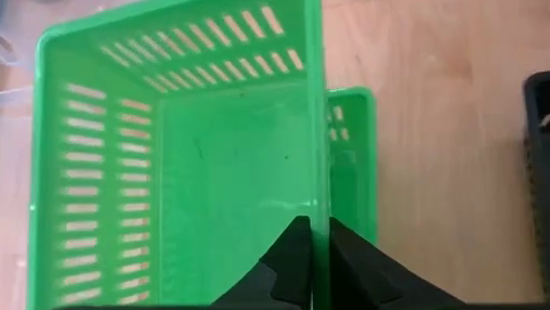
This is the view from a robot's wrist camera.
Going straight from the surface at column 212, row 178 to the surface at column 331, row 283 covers 9.7 cm.
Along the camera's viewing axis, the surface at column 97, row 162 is 15.6 cm out.
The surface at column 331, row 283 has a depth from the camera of 8.6 cm.
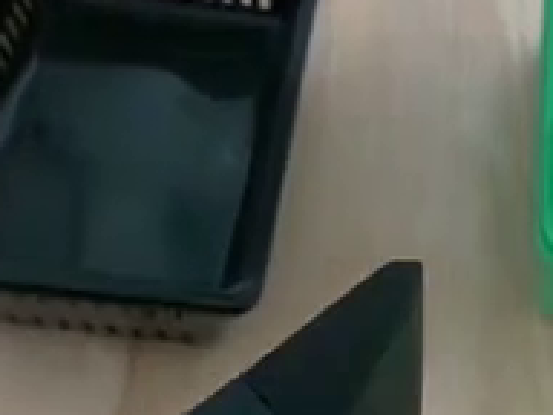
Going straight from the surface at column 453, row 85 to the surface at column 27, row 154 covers 14.7 cm.
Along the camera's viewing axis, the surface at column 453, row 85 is 34.3 cm out.
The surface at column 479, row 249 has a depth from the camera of 30.5 cm.
